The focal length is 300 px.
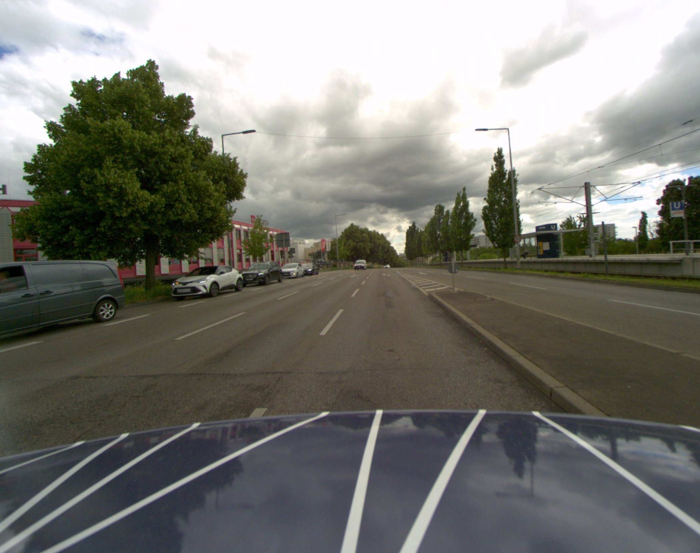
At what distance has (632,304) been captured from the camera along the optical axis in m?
8.18

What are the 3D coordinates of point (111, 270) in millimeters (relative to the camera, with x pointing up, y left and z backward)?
(219, 7107, -10041)

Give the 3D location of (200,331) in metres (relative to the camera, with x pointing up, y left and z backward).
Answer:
(-1.33, 3.60, -8.03)

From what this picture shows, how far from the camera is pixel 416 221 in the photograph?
7397 centimetres

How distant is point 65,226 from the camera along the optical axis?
1401 centimetres

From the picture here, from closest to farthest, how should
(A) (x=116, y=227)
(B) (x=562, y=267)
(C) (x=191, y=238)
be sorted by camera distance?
(A) (x=116, y=227) < (C) (x=191, y=238) < (B) (x=562, y=267)

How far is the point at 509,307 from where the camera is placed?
26.6 ft

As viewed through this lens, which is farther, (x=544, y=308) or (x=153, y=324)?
(x=153, y=324)

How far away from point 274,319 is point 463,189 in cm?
3323

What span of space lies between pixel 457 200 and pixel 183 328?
34.0 metres

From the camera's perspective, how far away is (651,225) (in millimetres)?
52487

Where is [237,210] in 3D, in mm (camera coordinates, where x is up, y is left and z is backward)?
(4523, 7394, -21251)

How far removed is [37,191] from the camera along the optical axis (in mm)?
16276

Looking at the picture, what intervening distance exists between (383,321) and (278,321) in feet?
9.45

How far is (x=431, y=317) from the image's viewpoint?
799 centimetres

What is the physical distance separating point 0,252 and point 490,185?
43.1m

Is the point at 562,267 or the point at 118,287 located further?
the point at 562,267

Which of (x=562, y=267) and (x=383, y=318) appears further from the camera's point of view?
(x=562, y=267)

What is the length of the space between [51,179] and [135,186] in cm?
624

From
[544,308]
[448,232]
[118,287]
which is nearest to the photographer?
[544,308]

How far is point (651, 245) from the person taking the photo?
4793 cm

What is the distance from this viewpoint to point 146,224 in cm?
1454

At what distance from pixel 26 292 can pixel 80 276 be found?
4.19 feet
